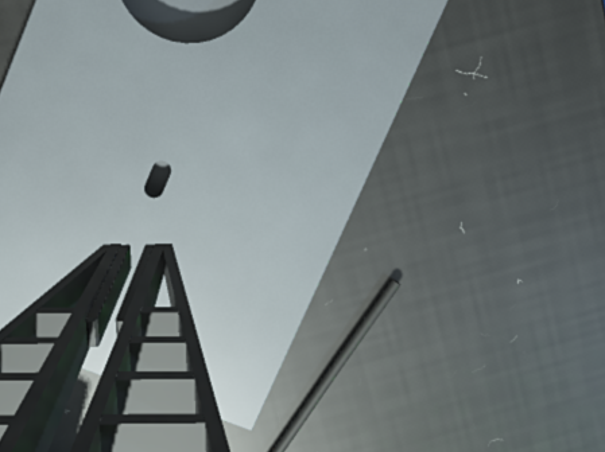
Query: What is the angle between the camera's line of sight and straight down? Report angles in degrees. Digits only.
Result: 16
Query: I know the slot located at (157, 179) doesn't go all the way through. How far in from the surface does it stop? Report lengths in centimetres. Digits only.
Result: 1.0
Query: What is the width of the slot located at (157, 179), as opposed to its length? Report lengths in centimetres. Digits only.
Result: 0.7
